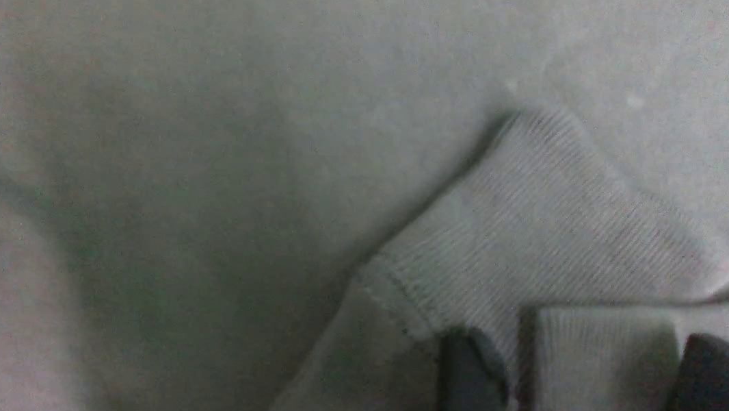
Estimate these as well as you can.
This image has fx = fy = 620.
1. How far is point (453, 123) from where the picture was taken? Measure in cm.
Approximately 14.8 centimeters.
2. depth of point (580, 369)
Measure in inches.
Approximately 5.2 inches.
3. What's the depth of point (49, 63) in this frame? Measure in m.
Approximately 0.137 meters.
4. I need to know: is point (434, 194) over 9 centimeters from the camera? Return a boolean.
True
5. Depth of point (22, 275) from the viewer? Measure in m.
Approximately 0.125 meters.
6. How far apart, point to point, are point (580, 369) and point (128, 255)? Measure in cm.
Approximately 9.9 centimeters.
